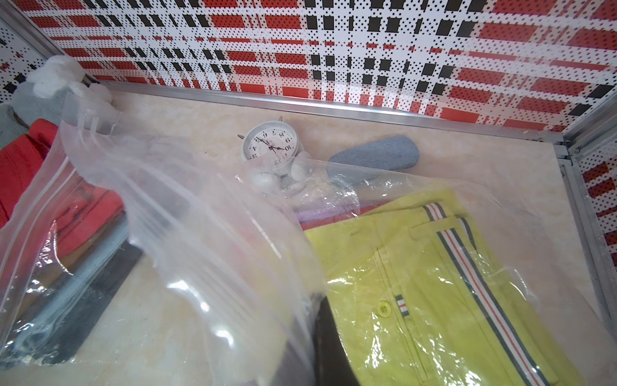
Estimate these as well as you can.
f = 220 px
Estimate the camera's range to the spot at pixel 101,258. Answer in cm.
32.0

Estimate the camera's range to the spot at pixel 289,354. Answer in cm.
6.5

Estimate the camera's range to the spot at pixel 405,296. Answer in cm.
24.8

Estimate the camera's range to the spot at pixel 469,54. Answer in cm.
36.2

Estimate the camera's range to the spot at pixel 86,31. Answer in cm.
51.1

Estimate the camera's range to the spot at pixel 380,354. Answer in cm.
22.7

